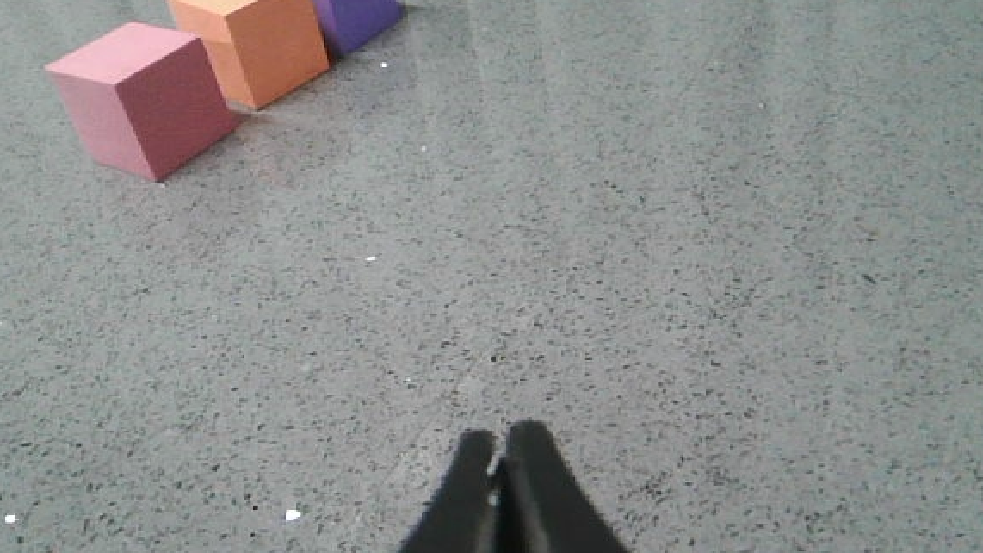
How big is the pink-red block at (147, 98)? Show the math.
Physical size ≈ 8.2 cm
Edges: (78, 134), (211, 67)
Apparent size = √((211 - 78)² + (134 - 67)²) = 149 px
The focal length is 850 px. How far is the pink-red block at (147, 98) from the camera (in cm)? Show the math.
Distance from the camera = focal length · physical size / apparent size = 850 · 8.2 / 149 = 46.8 cm
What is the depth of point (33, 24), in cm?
66.3
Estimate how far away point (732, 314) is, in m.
0.335
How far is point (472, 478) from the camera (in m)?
0.097
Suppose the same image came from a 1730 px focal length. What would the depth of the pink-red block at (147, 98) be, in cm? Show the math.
Distance from the camera = focal length · physical size / apparent size = 1730 · 8.2 / 149 = 95.2 cm
